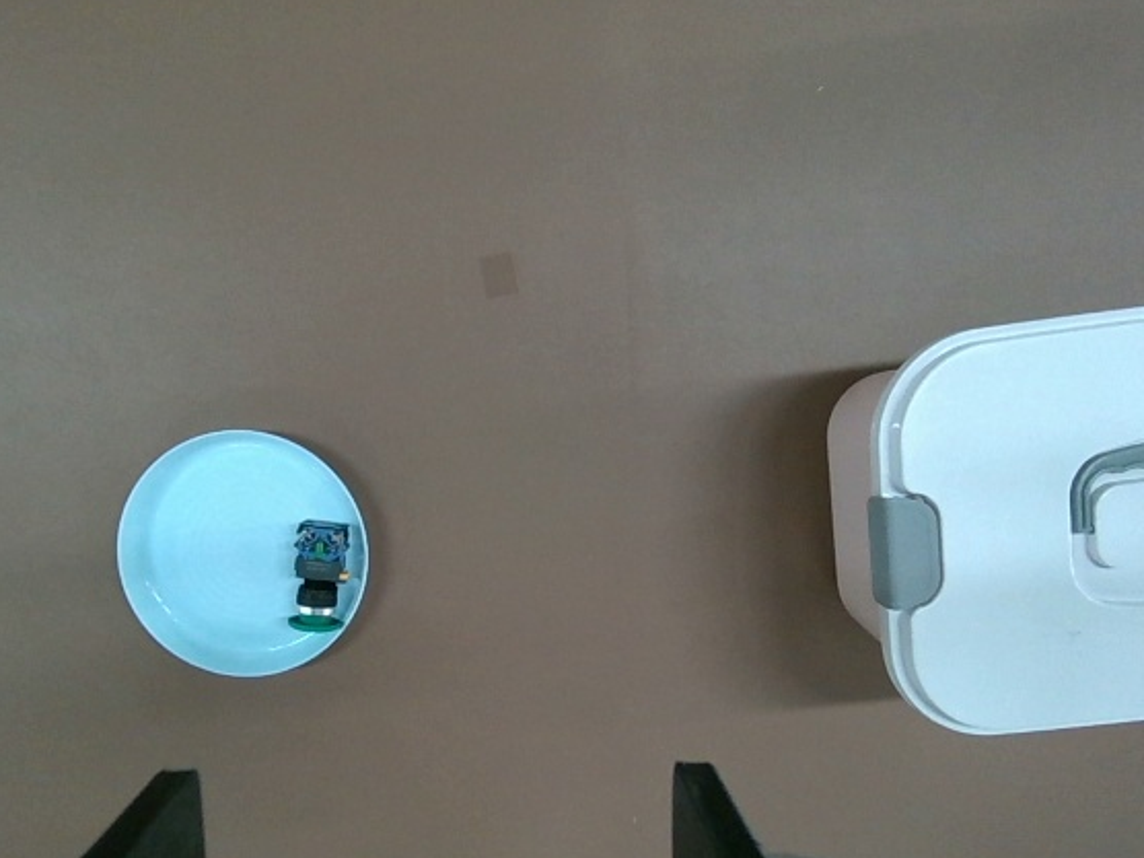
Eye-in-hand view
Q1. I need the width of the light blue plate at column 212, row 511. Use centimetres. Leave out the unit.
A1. 18.2

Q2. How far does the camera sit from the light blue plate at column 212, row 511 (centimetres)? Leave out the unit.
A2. 59.7

